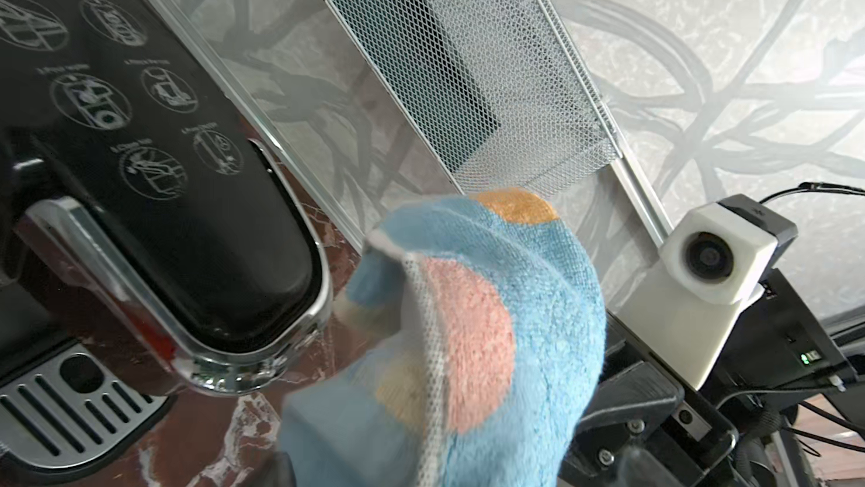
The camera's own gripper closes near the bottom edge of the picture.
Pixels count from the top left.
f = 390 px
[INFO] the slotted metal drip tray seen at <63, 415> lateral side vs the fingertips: left
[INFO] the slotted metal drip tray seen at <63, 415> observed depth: 263 mm
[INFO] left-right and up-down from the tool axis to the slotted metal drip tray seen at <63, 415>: left by 264 mm / down by 124 mm
